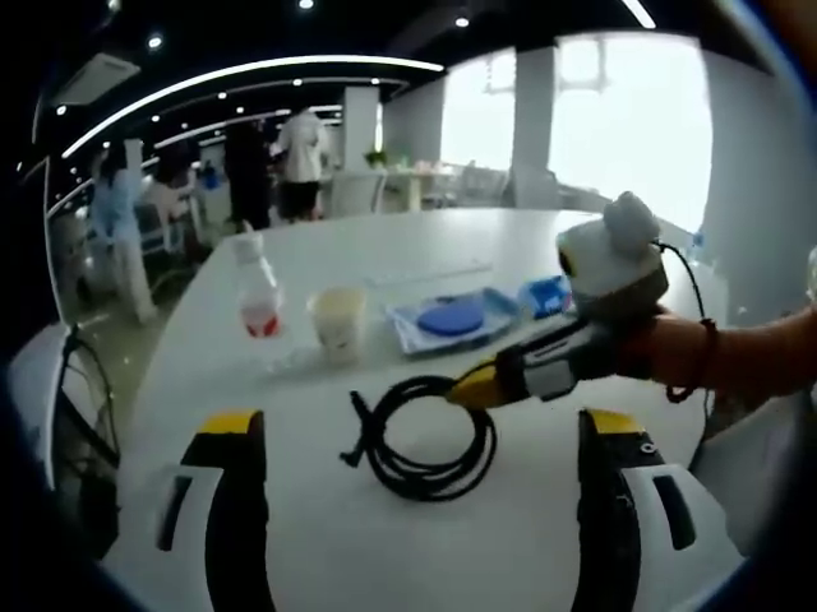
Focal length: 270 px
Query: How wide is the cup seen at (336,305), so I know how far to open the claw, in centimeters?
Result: Somewhere near 5.8 cm.
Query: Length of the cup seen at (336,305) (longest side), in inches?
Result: around 3.8 in
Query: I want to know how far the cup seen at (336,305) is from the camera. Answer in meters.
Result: It's about 0.335 m away.
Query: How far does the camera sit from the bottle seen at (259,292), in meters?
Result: Close to 0.252 m.
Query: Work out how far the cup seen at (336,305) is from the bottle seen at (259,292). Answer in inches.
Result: 4.1 in or so.
